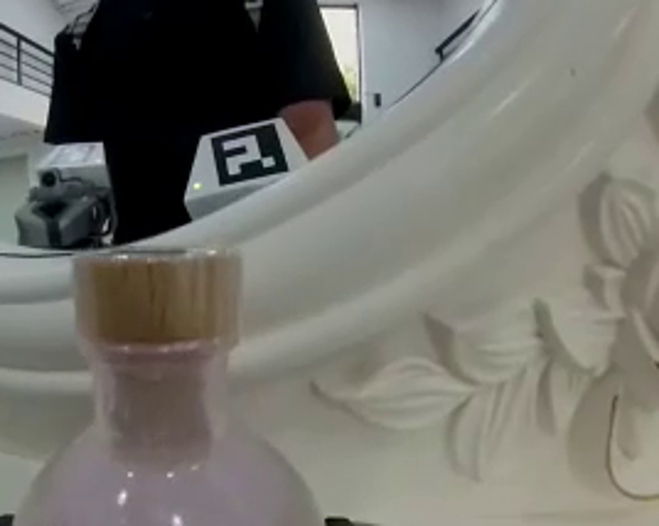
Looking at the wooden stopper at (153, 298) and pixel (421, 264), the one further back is pixel (421, 264).
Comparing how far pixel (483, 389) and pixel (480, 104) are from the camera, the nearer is pixel (480, 104).
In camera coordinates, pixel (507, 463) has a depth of 13 centimetres.
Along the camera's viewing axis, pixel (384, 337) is 12 centimetres out.
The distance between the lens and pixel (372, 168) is 10 centimetres.
